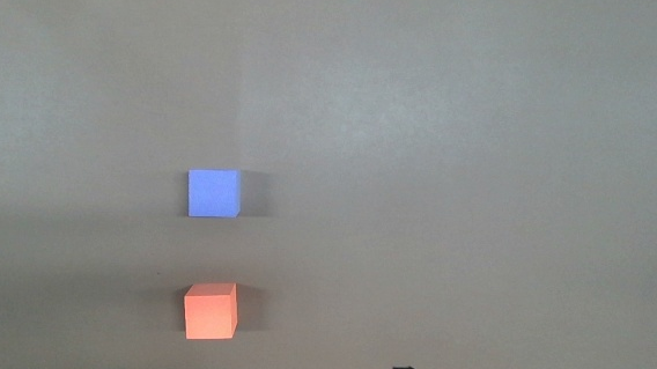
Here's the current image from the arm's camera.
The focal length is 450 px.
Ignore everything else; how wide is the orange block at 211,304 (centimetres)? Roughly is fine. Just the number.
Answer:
7
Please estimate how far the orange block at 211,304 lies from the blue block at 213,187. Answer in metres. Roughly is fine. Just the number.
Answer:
0.16
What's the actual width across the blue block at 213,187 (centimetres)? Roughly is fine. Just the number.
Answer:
6
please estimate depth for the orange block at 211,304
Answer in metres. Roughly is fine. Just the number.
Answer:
0.59
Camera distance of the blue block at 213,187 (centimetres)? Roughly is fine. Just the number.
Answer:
57
